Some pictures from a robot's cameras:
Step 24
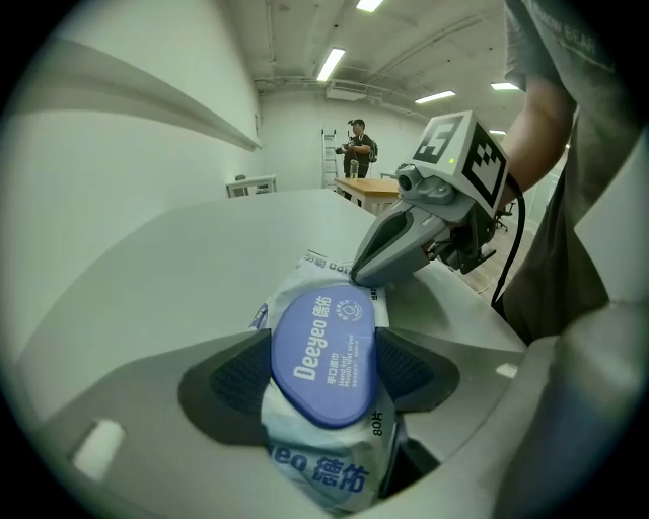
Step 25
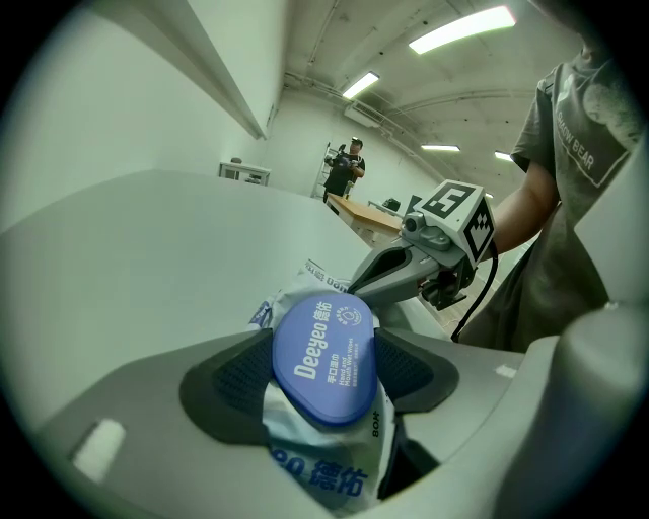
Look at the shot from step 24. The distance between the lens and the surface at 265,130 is 325.9cm.
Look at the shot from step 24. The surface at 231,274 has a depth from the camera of 20.2cm.
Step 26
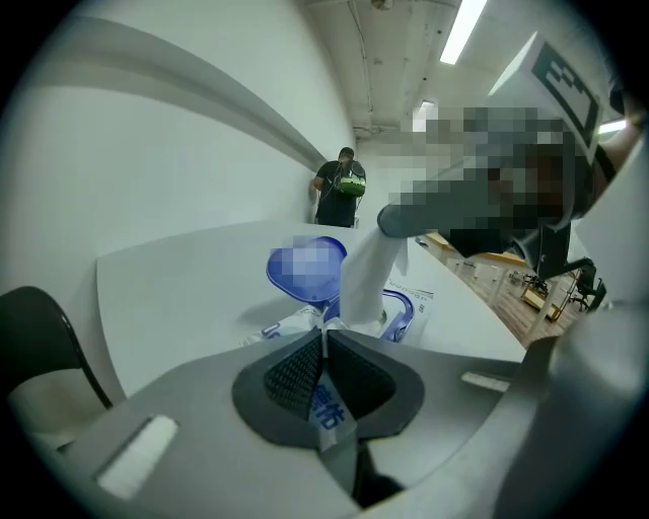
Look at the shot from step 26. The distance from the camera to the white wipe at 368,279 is 13.8cm.
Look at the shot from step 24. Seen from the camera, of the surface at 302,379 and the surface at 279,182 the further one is the surface at 279,182.
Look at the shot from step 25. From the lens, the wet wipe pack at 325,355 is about 10.1cm away.
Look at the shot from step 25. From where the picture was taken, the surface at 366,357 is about 8.7cm away.
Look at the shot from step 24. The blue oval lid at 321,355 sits 8.9cm from the camera.
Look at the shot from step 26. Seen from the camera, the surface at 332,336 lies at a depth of 9.3cm.
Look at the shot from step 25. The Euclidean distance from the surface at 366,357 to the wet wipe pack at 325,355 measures 3.1cm.
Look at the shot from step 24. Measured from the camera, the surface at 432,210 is 11.4cm away.
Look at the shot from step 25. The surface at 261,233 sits 27.9cm from the camera.
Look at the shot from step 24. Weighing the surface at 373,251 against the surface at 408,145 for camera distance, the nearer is the surface at 373,251.
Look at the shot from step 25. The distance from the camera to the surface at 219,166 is 144.1cm.
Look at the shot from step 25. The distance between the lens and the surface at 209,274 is 15.4cm.
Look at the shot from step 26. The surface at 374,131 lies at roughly 330.0cm from the camera.
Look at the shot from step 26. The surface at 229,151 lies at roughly 66.5cm from the camera.
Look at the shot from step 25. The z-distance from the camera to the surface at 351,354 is 9.0cm.
